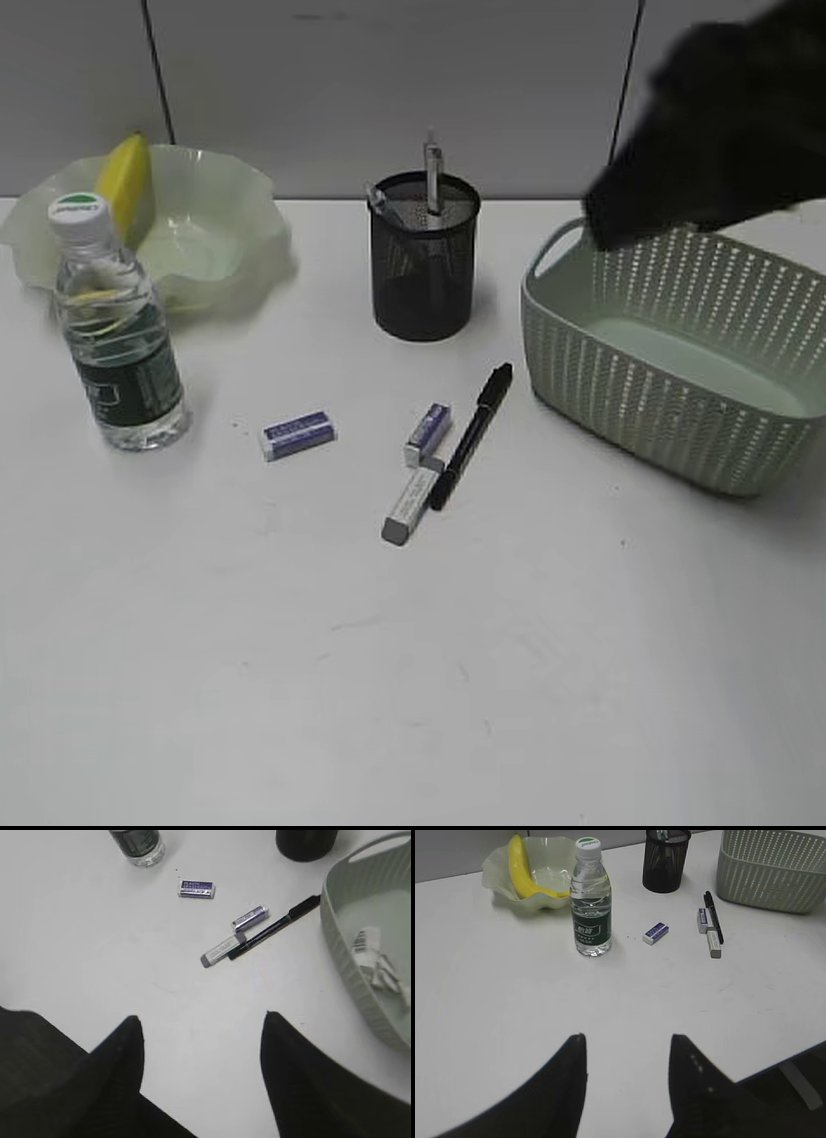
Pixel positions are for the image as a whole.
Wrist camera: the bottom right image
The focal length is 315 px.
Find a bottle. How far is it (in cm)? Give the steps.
Location: (591, 900)
Edges: (570, 897), (611, 897)
Span in the image = 611 - 570 = 41 px
Real span ≈ 5.6 cm
Depth = focal length × real span / span in the image = 315 × 5.6 / 41 = 43.0 cm
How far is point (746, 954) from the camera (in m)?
0.508
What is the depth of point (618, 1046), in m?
0.388
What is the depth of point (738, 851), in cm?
65.1
